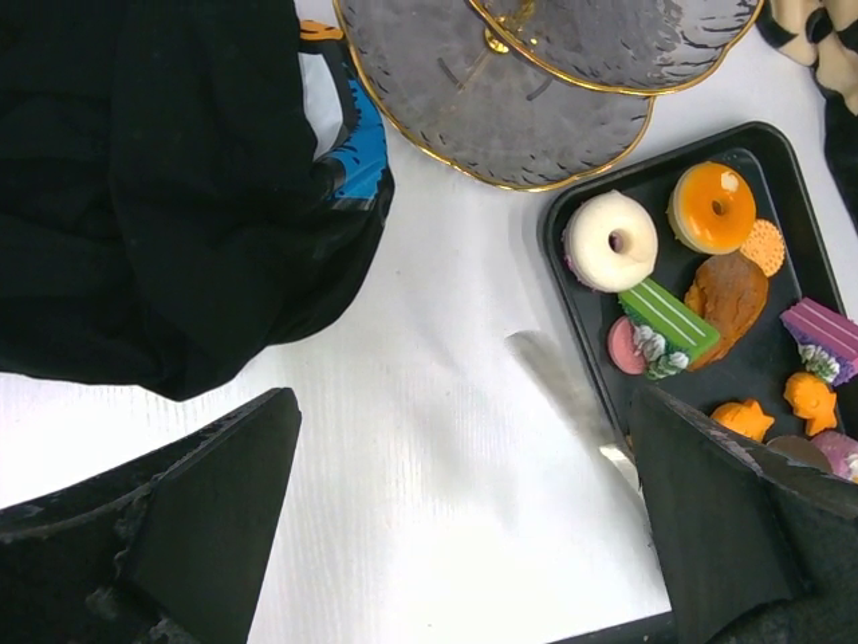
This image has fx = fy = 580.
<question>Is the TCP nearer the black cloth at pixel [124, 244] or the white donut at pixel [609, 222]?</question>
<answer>The black cloth sits closer.</answer>
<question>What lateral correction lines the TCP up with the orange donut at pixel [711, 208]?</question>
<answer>Around 18 cm right.</answer>
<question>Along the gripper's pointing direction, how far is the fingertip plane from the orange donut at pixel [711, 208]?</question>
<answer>Roughly 26 cm ahead of the tips.</answer>
